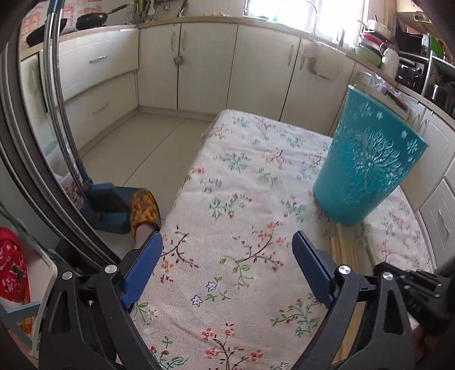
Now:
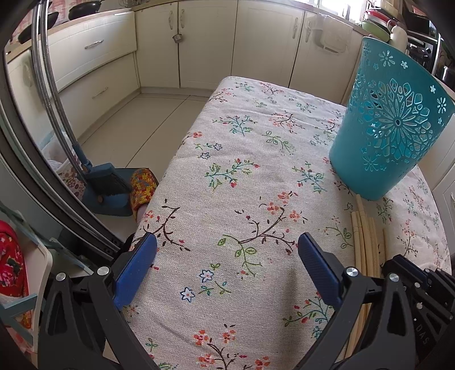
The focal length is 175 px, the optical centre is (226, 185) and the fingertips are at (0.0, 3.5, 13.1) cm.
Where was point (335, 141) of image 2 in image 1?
[318, 176]
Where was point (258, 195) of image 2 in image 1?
[251, 224]
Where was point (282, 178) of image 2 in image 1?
[271, 210]
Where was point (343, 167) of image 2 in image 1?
[323, 199]
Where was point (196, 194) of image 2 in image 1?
[201, 223]
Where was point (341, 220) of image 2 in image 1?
[320, 243]
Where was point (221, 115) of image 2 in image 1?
[221, 152]
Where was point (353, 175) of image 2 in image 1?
[332, 206]
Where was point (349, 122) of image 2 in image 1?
[330, 162]
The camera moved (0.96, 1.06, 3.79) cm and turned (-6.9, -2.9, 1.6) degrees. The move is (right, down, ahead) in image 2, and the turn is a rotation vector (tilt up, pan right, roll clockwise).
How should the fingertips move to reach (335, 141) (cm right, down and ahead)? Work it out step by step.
Match in image 1: (318, 176)
Lens distortion: too large to triangulate
Depth ~ 18.2 cm
Right of the camera ~ 13.6 cm
Down from the camera ~ -5.5 cm
From the fingertips = (right, down, depth) - fingertips = (13.6, -5.5, 18.2) - (0.0, 3.5, 13.1) = (13.6, -9.0, 5.1) cm
Between the fingers? no
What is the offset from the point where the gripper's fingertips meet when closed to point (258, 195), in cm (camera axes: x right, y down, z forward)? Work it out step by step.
Match in image 1: (251, 224)
Lens distortion: small
Without the rotation = (251, 224) rotated by (6.9, 2.9, -1.6) degrees = (260, 202)
Shift in y = 202 - 195 = 7 px, too small to triangulate
Depth ~ 15.1 cm
Right of the camera = (x - centre x) * depth / focal length = (258 - 226) * 15.1 / 175 = 2.8 cm
Down from the camera = (y - centre y) * depth / focal length = (195 - 185) * 15.1 / 175 = 0.9 cm
From the fingertips = (right, down, depth) - fingertips = (2.8, 0.9, 15.1) - (0.0, 3.5, 13.1) = (2.8, -2.6, 2.0) cm
Between the fingers? no
